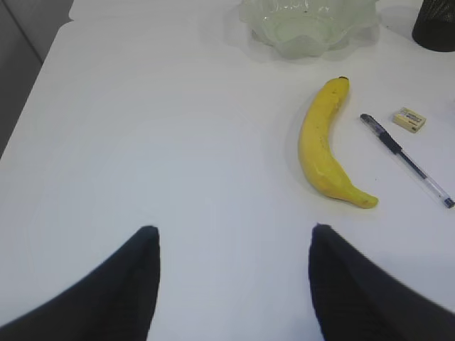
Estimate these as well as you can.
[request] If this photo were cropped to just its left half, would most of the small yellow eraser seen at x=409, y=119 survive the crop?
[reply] no
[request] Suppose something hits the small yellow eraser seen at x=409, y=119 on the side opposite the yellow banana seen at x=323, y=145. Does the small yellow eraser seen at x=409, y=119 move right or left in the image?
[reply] left
